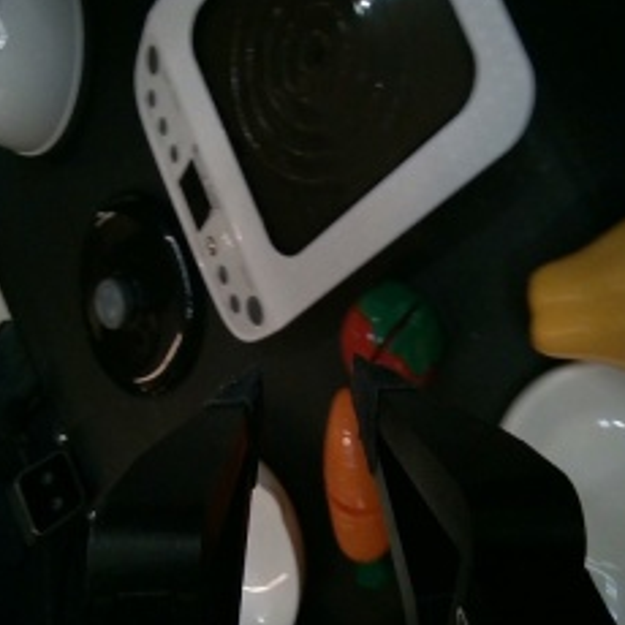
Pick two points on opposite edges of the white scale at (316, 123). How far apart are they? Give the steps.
Actual size: about 19.1 cm
Edge pixels: (163, 183), (517, 36)
Apparent size = sqrt((517 - 163)^2 + (183 - 36)^2) = 383 px
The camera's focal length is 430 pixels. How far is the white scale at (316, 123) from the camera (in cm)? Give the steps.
Depth = focal length * actual size / apparent size = 430 * 19.1 / 383 = 21.4 cm
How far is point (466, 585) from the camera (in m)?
0.074
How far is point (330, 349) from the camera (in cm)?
26.6
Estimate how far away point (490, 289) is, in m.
0.221
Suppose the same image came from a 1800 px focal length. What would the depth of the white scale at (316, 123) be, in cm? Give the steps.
Depth = focal length * actual size / apparent size = 1800 * 19.1 / 383 = 89.8 cm
